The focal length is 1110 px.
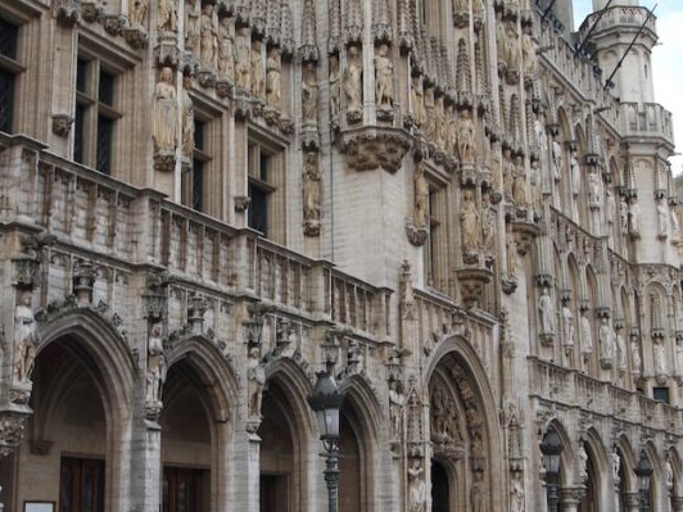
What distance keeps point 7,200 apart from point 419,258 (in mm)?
12894

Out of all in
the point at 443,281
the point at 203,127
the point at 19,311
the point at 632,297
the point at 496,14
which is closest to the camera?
the point at 19,311

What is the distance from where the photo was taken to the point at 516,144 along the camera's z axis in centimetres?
3268

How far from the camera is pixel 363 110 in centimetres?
2476

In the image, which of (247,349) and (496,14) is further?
(496,14)

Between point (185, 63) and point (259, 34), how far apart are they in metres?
3.68

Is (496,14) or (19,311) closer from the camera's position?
(19,311)

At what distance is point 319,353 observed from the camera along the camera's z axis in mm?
21630

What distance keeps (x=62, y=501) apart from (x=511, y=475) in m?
13.5

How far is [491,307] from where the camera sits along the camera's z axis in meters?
29.6

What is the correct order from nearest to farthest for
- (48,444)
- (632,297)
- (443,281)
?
1. (48,444)
2. (443,281)
3. (632,297)

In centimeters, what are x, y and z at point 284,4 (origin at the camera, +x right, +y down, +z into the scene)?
(-132, -580, 2582)

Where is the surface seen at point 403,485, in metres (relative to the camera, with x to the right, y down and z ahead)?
(1.35, 4.98, 23.75)

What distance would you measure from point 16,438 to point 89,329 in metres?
2.40

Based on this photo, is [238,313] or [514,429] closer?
[238,313]

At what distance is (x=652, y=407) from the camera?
44159 millimetres

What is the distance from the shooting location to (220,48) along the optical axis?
22.7 m

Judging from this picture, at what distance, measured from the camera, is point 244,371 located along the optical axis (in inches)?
760

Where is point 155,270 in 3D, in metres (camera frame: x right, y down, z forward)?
(-2.88, 0.22, 17.21)

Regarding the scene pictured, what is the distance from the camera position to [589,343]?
3989cm

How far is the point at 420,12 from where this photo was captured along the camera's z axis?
99.4ft

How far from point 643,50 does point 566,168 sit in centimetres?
1250

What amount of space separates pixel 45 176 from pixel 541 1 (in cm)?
3898
